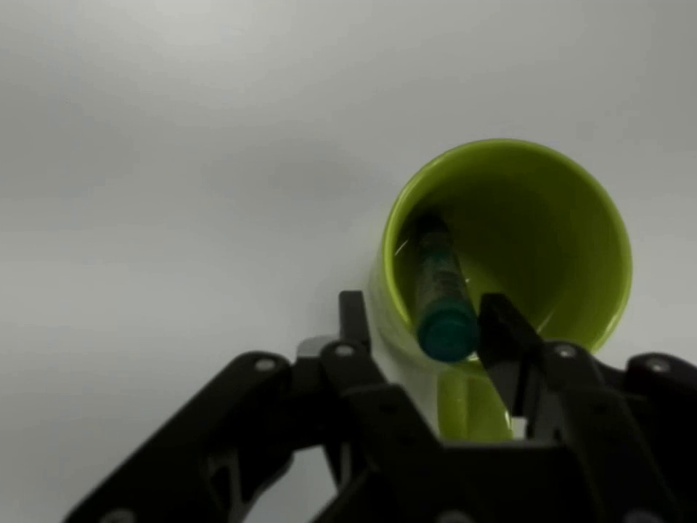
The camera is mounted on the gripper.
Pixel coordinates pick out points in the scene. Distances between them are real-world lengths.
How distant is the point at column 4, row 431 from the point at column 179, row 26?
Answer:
Approximately 0.236 metres.
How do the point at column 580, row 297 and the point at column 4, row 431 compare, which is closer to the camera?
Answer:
The point at column 580, row 297.
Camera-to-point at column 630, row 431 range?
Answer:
Approximately 0.093 metres.
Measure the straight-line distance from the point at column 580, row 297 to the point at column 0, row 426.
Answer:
Approximately 0.275 metres.
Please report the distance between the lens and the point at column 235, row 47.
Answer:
Approximately 0.301 metres.
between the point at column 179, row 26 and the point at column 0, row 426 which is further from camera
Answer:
The point at column 179, row 26.
